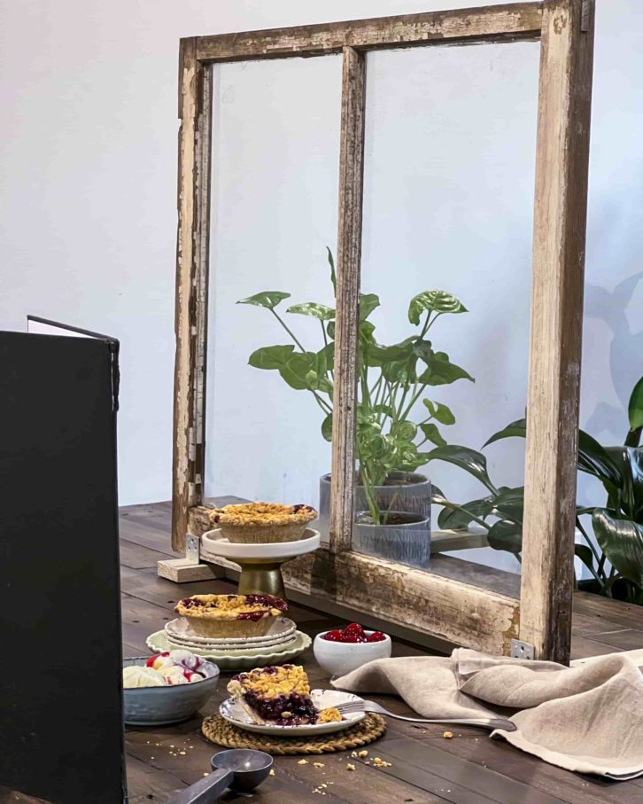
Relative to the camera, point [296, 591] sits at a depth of 251.9 centimeters.
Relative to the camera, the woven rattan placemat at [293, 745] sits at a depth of 195.8 centimeters.
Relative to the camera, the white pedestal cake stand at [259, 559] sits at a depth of 237.7 centimeters.
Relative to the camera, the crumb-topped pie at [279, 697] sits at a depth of 198.7 centimeters.
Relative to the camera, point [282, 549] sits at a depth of 235.6 centimeters.
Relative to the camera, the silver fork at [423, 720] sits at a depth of 204.0 centimeters.
